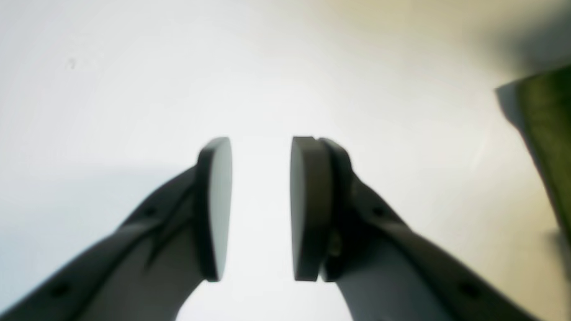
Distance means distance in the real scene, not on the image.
Pixel column 372, row 169 lies at a distance from pixel column 516, row 5 of about 12.0 cm.
From pixel column 570, row 125 to pixel column 426, row 178 it is 8.4 cm.
Pixel column 372, row 169 appears at a camera distance of 18.2 cm.
The image puts pixel column 339, row 125 at a depth of 18.1 cm.
The image puts pixel column 426, row 178 at a depth of 18.4 cm.
The distance from the camera to pixel column 516, row 5 is 19.3 cm.
